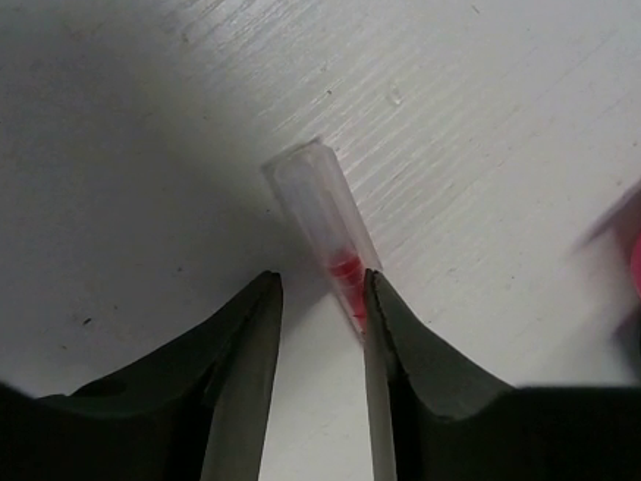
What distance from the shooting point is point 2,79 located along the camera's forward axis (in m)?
0.106

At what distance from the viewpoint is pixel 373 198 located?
15.1 centimetres

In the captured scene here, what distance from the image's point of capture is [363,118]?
0.138 meters

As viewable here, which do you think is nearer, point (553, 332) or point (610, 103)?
point (610, 103)

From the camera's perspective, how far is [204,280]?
0.474 ft

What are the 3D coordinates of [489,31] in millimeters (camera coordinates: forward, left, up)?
(139, -42, 52)

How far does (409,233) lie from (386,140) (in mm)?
31

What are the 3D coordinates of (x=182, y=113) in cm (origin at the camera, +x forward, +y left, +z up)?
(12.1, 2.9, 2.7)

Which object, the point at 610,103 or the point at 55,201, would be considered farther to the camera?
the point at 610,103

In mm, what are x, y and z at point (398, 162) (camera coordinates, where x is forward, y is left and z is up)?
(148, -20, 20)

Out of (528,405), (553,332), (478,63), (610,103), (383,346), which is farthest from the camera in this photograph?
(553,332)

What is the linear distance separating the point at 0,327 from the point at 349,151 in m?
0.089

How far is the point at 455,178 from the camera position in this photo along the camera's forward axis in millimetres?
158

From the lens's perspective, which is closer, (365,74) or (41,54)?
(41,54)

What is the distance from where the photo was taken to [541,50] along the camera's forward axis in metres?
0.147

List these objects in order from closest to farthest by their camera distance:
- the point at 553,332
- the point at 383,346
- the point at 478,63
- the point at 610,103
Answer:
the point at 383,346, the point at 478,63, the point at 610,103, the point at 553,332

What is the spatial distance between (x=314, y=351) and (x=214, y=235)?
0.172 ft

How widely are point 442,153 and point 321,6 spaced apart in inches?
2.06

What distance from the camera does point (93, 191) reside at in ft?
0.403

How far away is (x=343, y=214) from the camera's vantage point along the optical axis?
15.0 centimetres

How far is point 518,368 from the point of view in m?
0.217

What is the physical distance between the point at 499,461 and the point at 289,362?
0.454 feet

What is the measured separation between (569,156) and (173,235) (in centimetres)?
11.8
